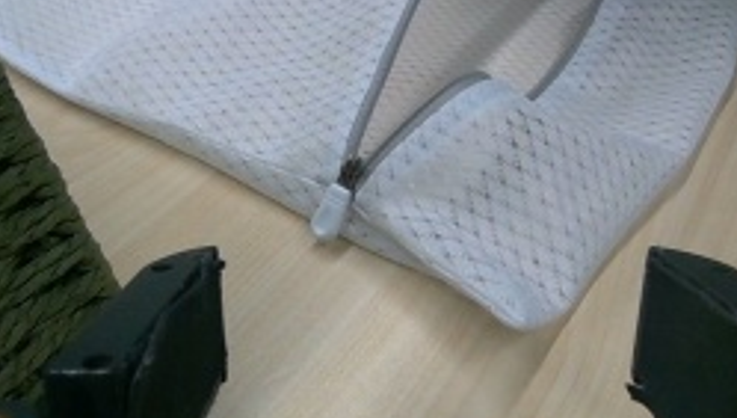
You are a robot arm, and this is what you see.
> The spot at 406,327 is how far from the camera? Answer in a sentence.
Looking through the camera, the spot at 406,327 is about 0.204 m away.
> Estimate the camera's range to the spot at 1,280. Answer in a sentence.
The distance between the lens and the spot at 1,280 is 0.142 m.
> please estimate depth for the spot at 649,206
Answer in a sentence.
The distance from the camera to the spot at 649,206 is 0.243 m.
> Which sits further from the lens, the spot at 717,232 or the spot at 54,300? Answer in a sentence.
Seen from the camera, of the spot at 54,300 and the spot at 717,232 the further one is the spot at 717,232.
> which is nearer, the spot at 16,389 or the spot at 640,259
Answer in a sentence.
Comparing the spot at 16,389 with the spot at 640,259, the nearer to the camera is the spot at 16,389.
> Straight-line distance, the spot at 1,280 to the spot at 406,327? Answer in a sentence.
The spot at 1,280 and the spot at 406,327 sit about 0.114 m from each other.
